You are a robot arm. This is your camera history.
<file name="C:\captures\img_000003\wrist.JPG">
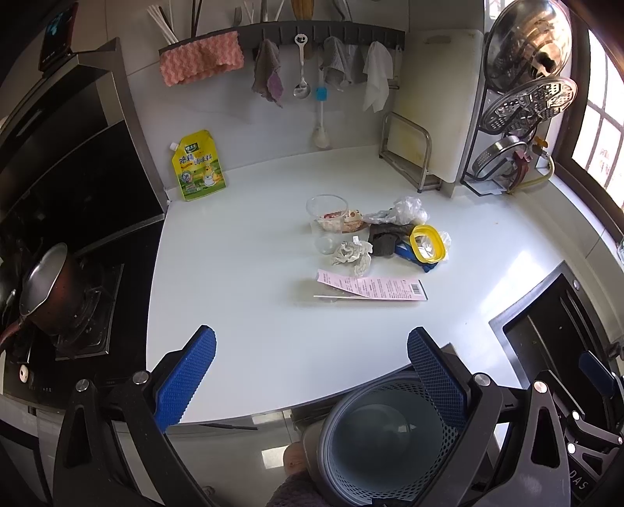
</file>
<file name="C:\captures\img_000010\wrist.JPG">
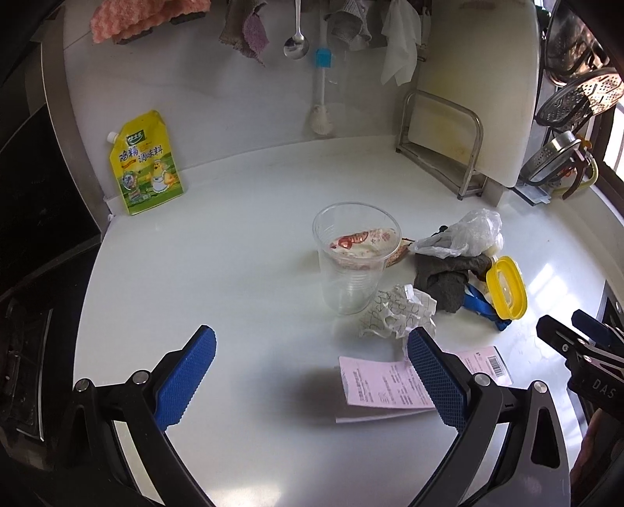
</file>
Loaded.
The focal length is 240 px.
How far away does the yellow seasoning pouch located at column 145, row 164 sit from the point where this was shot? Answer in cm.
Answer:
It's 33.0 centimetres away.
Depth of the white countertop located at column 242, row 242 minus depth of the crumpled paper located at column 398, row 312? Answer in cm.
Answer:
11.2 centimetres farther.
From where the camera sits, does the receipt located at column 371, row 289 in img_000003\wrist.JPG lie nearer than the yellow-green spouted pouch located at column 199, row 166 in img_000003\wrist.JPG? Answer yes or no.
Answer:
yes
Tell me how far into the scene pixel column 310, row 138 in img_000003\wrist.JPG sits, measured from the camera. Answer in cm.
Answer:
61.2 centimetres, roughly.
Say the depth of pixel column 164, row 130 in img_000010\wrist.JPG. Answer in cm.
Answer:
I'd estimate 31.5 centimetres.
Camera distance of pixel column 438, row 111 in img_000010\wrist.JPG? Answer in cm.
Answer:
Pixel column 438, row 111 in img_000010\wrist.JPG sits about 34.9 centimetres away.
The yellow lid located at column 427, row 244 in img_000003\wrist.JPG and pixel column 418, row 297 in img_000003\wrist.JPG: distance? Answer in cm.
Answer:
Estimated: 11.3 centimetres.
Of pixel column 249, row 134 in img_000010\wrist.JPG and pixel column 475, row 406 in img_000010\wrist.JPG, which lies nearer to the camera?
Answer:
pixel column 475, row 406 in img_000010\wrist.JPG
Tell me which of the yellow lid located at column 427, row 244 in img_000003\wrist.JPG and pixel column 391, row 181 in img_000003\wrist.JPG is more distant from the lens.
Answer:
Pixel column 391, row 181 in img_000003\wrist.JPG.
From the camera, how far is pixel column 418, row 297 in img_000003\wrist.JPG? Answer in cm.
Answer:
Around 36.4 centimetres.
